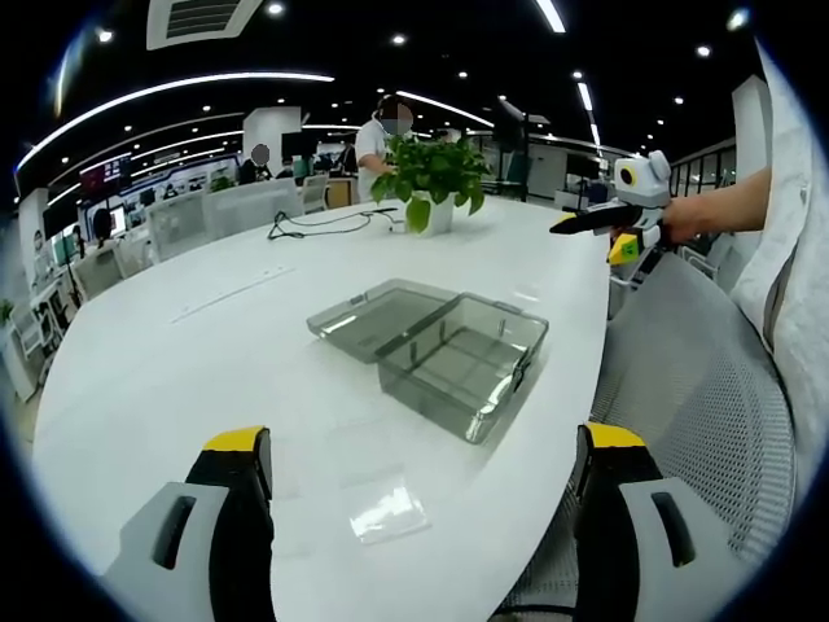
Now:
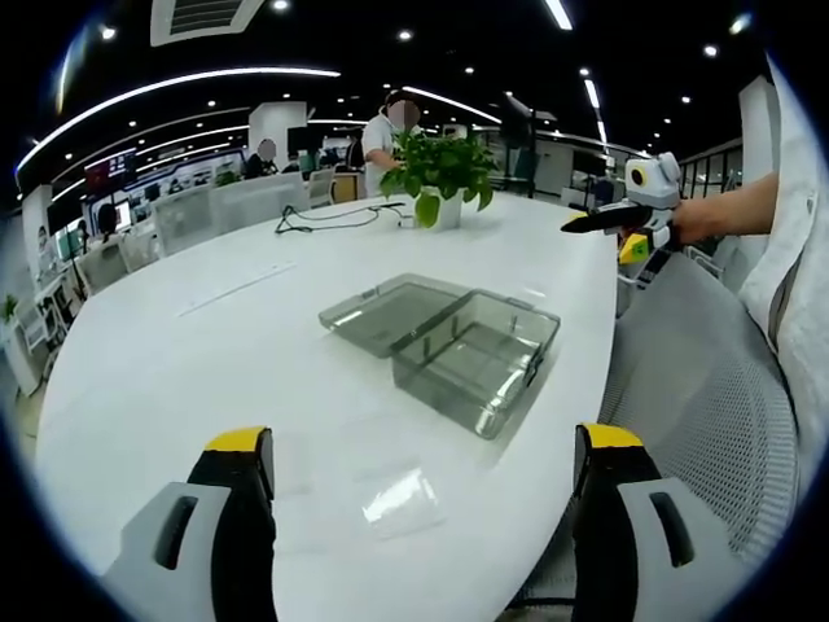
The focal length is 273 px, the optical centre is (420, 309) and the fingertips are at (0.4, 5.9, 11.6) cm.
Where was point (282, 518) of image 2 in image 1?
[279, 519]
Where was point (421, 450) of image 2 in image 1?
[408, 455]
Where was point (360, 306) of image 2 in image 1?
[349, 312]
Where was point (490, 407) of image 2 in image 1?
[478, 414]
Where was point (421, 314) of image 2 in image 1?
[409, 319]
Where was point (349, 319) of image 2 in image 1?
[340, 325]
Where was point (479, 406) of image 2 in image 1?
[467, 412]
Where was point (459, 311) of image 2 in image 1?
[446, 315]
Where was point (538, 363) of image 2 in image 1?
[524, 367]
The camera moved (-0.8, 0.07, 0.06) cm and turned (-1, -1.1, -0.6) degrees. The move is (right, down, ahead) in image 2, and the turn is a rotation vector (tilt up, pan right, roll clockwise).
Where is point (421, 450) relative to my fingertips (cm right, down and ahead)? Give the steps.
Same point in image 1: (408, 455)
Lens distortion: small
Corrected for the turn = (408, 455) rotated by (1, 1.1, 0.6) degrees = (412, 449)
Disparity in x = 412 - 421 = -9 px, too small to triangulate
Depth ≈ 19.4 cm
Right of the camera ≈ 0.1 cm
Down from the camera ≈ 11.0 cm
From the fingertips = (right, down, depth) - fingertips = (0.1, 11.0, 19.4) - (0.4, 5.9, 11.6) = (-0.3, 5.1, 7.8) cm
Would closing now pinch that exact spot? no
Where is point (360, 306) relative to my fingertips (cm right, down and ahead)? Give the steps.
Same point in image 1: (349, 312)
Lens distortion: small
Corrected for the turn = (349, 312) rotated by (1, 1.1, 0.6) degrees = (355, 307)
Disparity in x = 355 - 360 = -5 px, too small to triangulate
Depth ≈ 33.1 cm
Right of the camera = (x - centre x) × depth / focal length = (360 - 420) × 33.1 / 273 = -7.3 cm
Down from the camera = (y - centre y) × depth / focal length = (306 - 309) × 33.1 / 273 = -0.4 cm
From the fingertips = (right, down, depth) - fingertips = (-7.3, -0.4, 33.1) - (0.4, 5.9, 11.6) = (-7.7, -6.3, 21.5) cm
Would closing now pinch that exact spot? no
